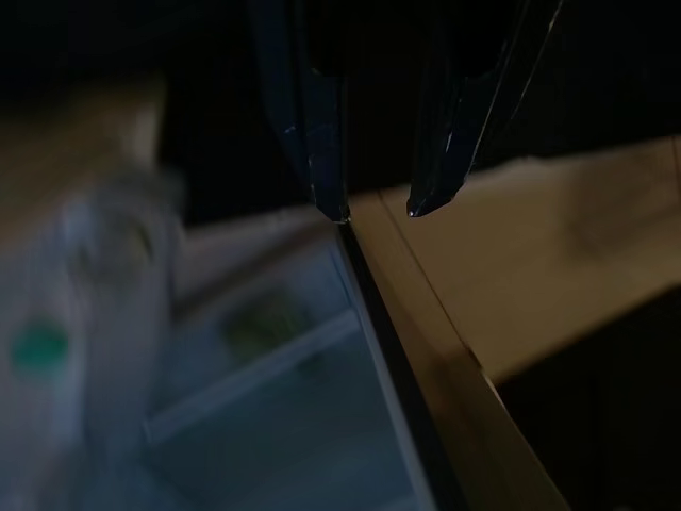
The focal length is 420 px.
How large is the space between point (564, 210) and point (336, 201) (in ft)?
2.929

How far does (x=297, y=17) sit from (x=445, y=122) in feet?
0.105

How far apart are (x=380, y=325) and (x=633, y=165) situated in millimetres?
687

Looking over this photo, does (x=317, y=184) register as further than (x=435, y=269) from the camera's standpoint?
No

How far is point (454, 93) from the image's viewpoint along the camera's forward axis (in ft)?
0.225

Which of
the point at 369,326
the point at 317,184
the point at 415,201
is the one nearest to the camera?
the point at 317,184

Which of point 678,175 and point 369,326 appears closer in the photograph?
point 369,326

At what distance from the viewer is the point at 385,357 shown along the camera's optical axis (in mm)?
499

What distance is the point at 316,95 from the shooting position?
6.9 centimetres

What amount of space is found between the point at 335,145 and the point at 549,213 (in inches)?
35.06

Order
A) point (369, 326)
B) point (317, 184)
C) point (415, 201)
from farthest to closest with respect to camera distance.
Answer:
point (369, 326) → point (415, 201) → point (317, 184)

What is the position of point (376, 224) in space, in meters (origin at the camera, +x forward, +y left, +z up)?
(0.793, -0.065, 0.075)

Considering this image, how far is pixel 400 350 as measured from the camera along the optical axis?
1.632ft

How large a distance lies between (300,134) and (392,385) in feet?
1.394

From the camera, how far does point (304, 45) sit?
63mm

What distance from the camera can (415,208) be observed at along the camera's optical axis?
11.9cm

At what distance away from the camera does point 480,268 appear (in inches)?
35.70

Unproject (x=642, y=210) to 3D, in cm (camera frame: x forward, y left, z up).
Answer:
(89.9, -65.0, 11.6)

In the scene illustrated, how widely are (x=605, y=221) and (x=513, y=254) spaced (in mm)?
213

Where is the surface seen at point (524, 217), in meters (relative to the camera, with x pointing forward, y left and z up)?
(0.853, -0.372, 0.094)

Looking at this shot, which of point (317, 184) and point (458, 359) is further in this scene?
point (458, 359)

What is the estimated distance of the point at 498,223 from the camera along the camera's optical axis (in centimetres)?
84.9

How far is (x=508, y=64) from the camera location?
2.57 inches
